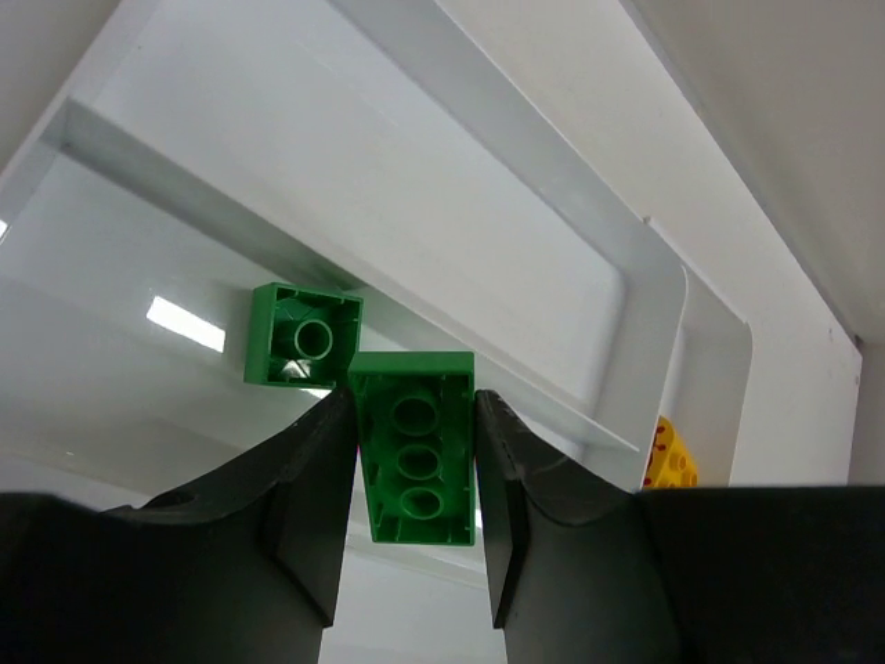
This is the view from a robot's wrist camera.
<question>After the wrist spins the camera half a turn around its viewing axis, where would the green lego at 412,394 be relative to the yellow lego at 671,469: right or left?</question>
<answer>Right</answer>
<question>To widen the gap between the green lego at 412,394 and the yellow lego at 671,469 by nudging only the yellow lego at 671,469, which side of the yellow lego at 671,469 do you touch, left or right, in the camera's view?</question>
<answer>Left</answer>
